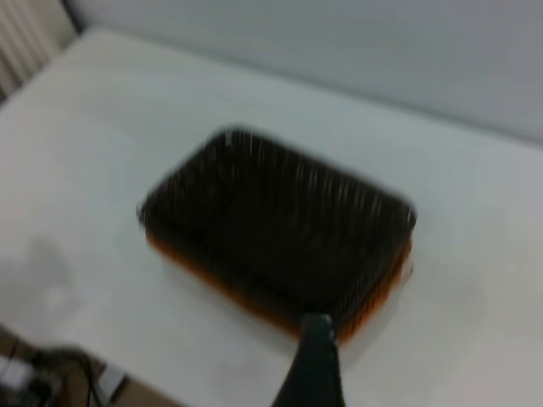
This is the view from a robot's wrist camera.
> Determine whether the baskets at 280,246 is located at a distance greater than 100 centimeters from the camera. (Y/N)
N
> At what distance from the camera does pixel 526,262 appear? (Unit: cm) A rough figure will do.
66
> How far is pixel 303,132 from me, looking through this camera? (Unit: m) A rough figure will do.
0.83
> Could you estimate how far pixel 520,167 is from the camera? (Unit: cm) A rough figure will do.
75
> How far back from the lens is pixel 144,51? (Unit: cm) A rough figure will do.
100
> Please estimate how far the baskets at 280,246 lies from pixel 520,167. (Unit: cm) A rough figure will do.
37
